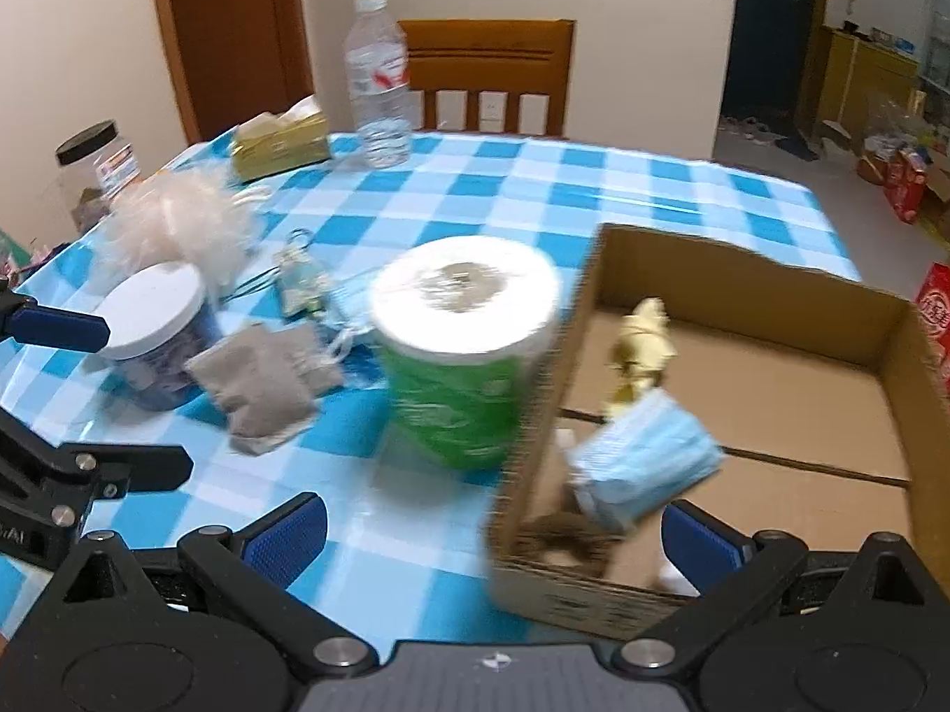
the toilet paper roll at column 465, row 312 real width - 8.4 cm
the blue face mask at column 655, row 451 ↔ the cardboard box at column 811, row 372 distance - 17.5 cm
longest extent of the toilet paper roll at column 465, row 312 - 12.1 cm
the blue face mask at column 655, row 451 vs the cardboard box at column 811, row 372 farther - The cardboard box
